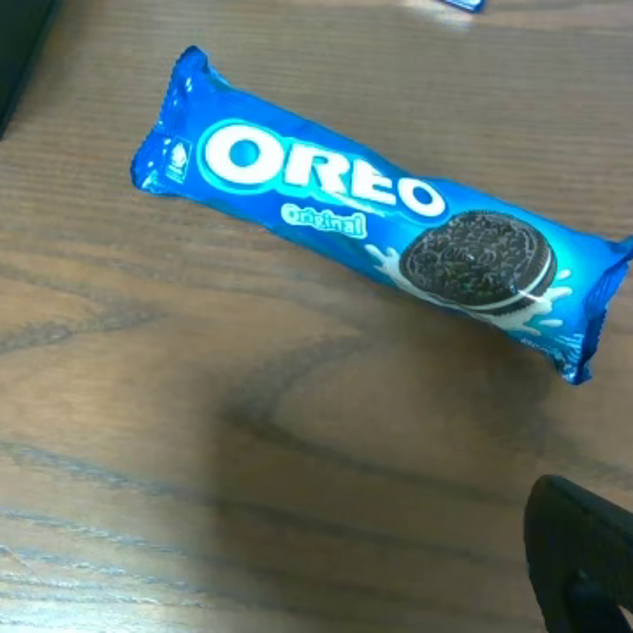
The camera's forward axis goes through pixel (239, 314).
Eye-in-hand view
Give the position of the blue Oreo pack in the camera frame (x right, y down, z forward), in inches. (3.3, -0.7, 7.3)
